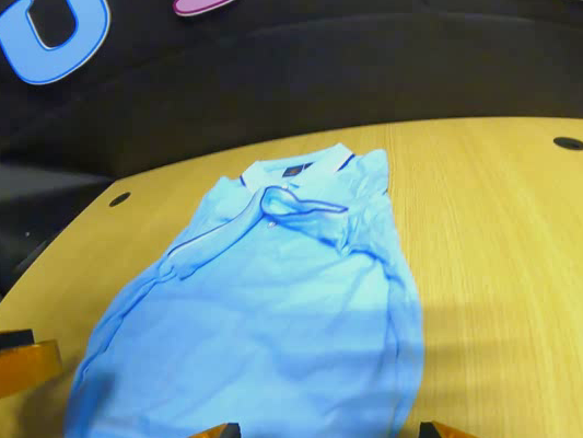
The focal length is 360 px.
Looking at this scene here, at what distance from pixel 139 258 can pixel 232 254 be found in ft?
0.529

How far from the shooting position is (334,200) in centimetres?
40.5

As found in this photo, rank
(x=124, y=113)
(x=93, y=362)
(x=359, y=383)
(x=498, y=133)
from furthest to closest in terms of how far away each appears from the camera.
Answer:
(x=124, y=113)
(x=498, y=133)
(x=93, y=362)
(x=359, y=383)

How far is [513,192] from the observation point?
31.9 centimetres

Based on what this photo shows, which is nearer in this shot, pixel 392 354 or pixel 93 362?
pixel 392 354

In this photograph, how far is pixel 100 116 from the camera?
65.7 centimetres

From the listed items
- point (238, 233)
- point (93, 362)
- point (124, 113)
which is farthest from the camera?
point (124, 113)

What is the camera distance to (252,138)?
2.254ft

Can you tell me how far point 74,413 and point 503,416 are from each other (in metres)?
0.338

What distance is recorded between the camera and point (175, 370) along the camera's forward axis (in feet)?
0.799

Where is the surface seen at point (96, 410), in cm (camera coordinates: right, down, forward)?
(-17.4, 17.2, 22.3)

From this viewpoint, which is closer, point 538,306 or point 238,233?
point 538,306

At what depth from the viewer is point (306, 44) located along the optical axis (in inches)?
19.97

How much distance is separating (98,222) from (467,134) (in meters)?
0.686

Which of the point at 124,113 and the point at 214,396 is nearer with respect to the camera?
the point at 214,396

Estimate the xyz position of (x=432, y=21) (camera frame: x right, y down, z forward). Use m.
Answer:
(0.199, -0.359, 0.430)

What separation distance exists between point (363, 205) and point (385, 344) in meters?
0.183

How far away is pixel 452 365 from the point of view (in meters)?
0.180

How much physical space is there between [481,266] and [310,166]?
0.297m

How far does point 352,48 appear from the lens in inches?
19.72

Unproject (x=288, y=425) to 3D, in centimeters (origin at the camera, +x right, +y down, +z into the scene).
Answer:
(-0.5, 13.9, 17.7)

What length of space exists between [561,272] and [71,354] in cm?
48.2

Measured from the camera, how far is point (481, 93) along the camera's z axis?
50.7 cm
